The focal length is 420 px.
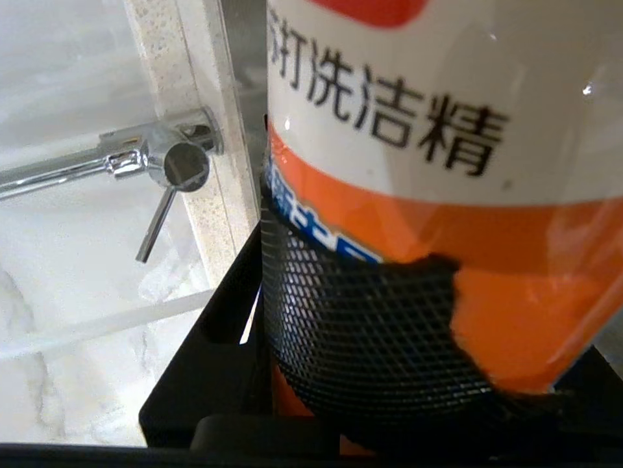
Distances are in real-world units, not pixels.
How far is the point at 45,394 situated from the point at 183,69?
0.499 metres

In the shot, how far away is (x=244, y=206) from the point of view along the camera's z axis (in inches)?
19.21

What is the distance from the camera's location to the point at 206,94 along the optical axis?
1.404 ft

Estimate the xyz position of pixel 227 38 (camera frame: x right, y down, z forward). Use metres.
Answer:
(-0.071, -0.168, 0.368)

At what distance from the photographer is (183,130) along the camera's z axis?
1.429ft

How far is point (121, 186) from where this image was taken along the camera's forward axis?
0.489 m

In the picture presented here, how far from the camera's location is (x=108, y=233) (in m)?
0.514

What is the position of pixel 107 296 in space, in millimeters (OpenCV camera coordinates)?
(-265, 82, 564)

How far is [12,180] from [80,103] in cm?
10.1

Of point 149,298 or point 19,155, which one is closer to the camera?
point 19,155

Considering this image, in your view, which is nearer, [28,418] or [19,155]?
[19,155]

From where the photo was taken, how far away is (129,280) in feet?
1.856

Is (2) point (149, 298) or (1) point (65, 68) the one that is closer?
(1) point (65, 68)

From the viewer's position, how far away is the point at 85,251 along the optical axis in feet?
1.690

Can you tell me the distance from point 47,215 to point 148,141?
0.173 m

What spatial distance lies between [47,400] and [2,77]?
457 mm

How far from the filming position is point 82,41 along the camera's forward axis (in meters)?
0.407

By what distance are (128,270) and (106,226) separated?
74 millimetres

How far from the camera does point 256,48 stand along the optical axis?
1.254ft

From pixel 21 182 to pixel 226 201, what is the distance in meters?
0.220

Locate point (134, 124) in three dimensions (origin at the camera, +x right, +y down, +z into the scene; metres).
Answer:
(-0.183, -0.113, 0.449)
